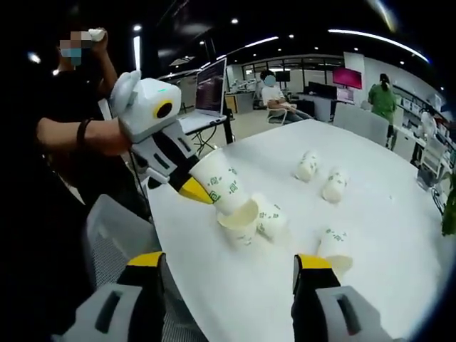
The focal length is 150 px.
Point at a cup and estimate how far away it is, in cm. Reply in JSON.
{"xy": [212, 172], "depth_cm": 18.9}
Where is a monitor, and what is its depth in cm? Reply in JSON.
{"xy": [211, 78], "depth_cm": 54.1}
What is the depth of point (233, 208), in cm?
20.4
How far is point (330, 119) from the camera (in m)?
3.157
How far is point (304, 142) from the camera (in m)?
0.648
